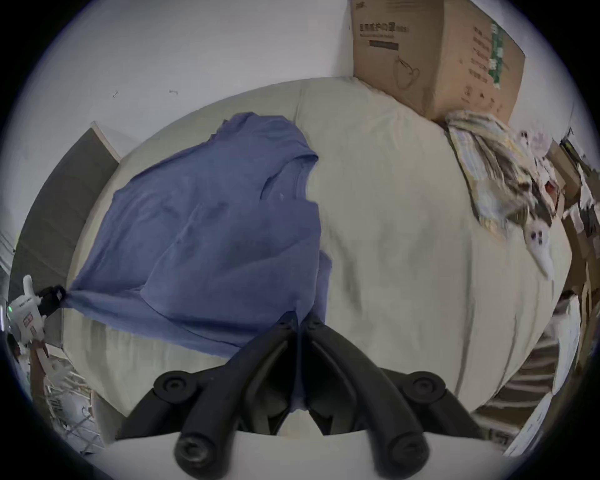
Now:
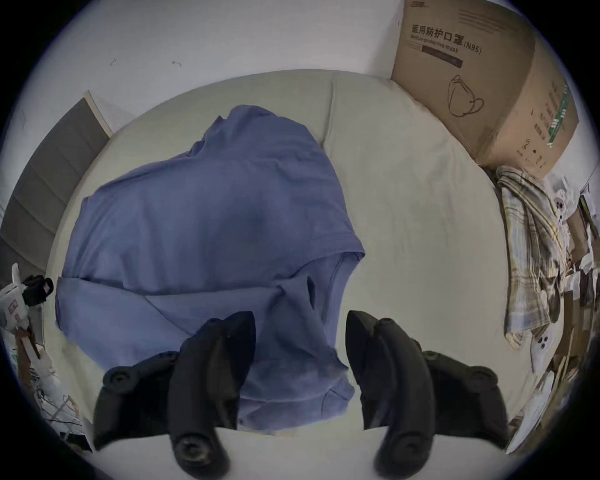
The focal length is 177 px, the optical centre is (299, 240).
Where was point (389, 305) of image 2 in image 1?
[342, 190]
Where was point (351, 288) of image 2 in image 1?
[314, 184]
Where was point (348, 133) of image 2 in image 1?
[312, 117]
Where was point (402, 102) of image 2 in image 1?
[360, 91]
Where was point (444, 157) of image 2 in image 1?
[390, 118]
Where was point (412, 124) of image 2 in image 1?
[365, 103]
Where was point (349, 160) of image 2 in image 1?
[311, 130]
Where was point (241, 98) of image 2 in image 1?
[234, 110]
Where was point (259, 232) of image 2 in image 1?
[256, 169]
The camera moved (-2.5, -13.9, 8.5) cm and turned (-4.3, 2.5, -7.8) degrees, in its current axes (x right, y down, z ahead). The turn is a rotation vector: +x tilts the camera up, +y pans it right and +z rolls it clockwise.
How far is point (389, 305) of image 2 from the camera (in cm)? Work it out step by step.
Match in image 1: (342, 190)
Lens distortion: too large to triangulate
Depth ~ 14.5 cm
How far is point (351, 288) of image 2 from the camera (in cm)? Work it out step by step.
Match in image 1: (314, 184)
Lens distortion: small
With the camera's turn undone = (314, 184) rotated by (4.3, -2.5, 7.8) degrees = (315, 171)
Disparity in y = 171 - 288 = -117 px
Pixels from centre = 171 - 240 = -69 px
Depth = (focal length * move down - pixels from centre * move ahead) / disparity = (177 * (-13.9) - (-69) * 8.5) / (-117) = (-2460.3 - (-586.5)) / (-117) = -1873.8 / (-117) = 16.0 cm
